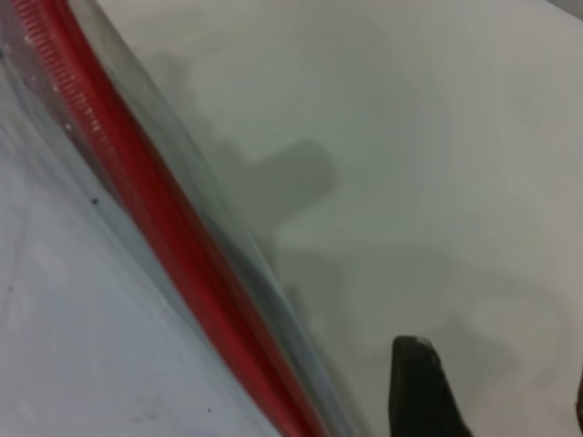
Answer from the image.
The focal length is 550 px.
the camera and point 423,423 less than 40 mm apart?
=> Nope.
